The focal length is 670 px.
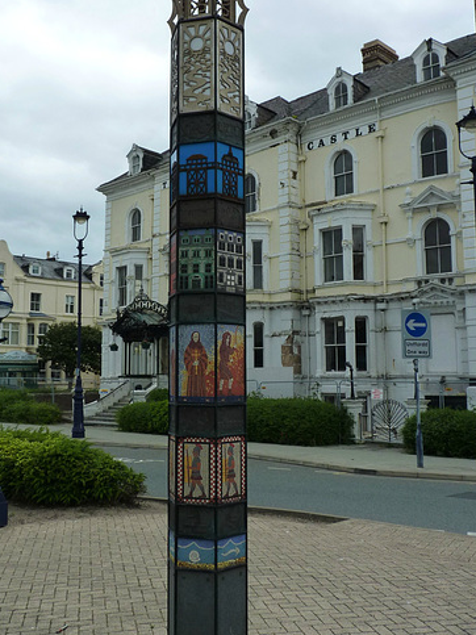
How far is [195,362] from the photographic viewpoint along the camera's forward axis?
4.81 meters

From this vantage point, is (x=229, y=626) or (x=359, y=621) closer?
(x=229, y=626)

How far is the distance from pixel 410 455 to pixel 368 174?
12623 mm

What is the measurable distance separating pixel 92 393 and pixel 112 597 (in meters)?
34.7

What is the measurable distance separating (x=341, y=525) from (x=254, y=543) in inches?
65.2

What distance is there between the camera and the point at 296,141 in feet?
95.4

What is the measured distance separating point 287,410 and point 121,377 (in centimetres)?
1451

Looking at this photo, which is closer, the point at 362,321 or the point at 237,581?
the point at 237,581

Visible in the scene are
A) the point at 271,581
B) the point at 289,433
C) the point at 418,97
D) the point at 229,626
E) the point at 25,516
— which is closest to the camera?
the point at 229,626

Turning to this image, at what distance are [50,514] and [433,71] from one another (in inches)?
863

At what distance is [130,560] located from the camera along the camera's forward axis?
761 centimetres

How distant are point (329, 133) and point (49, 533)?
2275 centimetres

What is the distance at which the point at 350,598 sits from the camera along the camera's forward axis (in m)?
6.33

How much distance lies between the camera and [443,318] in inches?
967

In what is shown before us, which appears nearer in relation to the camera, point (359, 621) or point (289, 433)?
point (359, 621)

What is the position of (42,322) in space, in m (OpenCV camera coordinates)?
(-17.25, 0.45, 59.36)

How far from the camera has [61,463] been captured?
10477mm

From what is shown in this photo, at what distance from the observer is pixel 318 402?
2208 cm

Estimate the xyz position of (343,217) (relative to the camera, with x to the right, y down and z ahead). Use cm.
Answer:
(419, -397, 2666)

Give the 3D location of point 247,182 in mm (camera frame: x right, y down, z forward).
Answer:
(448, -6152, 30417)

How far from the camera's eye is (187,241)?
492 centimetres

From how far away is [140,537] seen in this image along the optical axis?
873 cm

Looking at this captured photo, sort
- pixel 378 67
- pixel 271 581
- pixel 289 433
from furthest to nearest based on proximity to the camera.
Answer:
pixel 378 67
pixel 289 433
pixel 271 581
